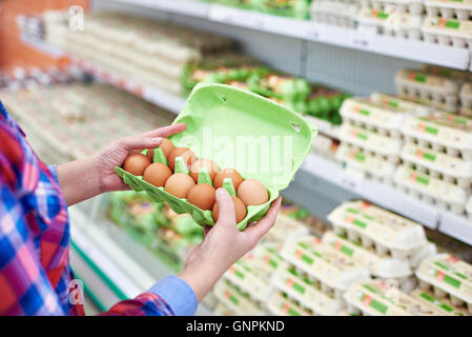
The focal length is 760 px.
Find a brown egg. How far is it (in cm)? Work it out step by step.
Location: (237, 210)
Endpoints: (211, 212), (246, 209)
Size in the image = √((246 - 211)² + (212 - 209)²) = 35 px
Physical size ≈ 4.9 cm
Distance = focal length × physical size / size in the image = 760 × 4.9 / 35 = 106.4 cm
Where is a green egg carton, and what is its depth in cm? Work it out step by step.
Location: (223, 138)
Endpoints: (118, 174), (311, 125)
Size in the image = √((311 - 118)² + (174 - 125)²) = 199 px
Physical size ≈ 31.6 cm
Distance = focal length × physical size / size in the image = 760 × 31.6 / 199 = 120.7 cm
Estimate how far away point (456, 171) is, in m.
1.261
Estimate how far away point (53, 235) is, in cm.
91.5
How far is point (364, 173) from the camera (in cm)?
141.5
